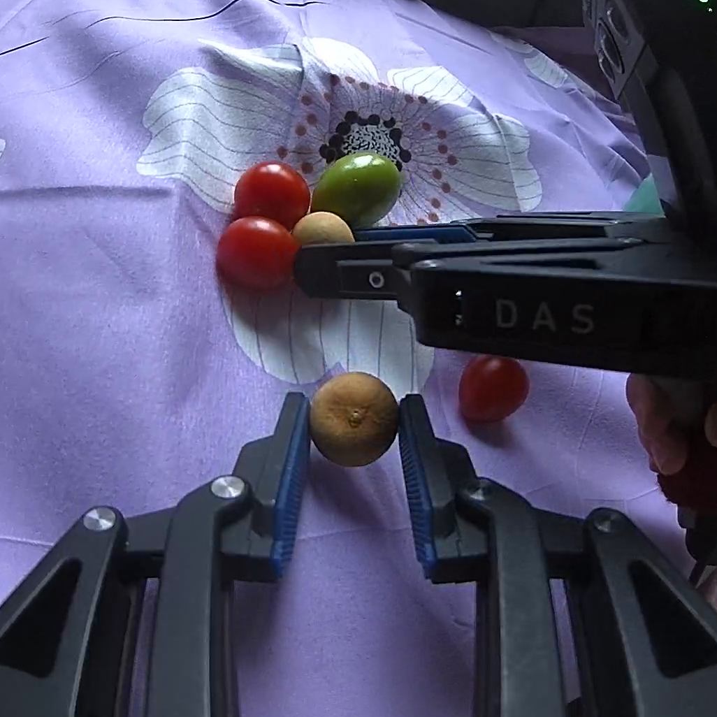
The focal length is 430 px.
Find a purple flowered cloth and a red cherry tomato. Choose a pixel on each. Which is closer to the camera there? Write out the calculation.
Purple flowered cloth: at (26, 345), depth ≈ 9.6 cm
Red cherry tomato: at (274, 191), depth ≈ 15.9 cm
Compare the depths: 9.6 < 15.9
Closer: purple flowered cloth
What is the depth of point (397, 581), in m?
0.103
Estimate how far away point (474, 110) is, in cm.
25.1
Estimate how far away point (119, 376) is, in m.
0.100
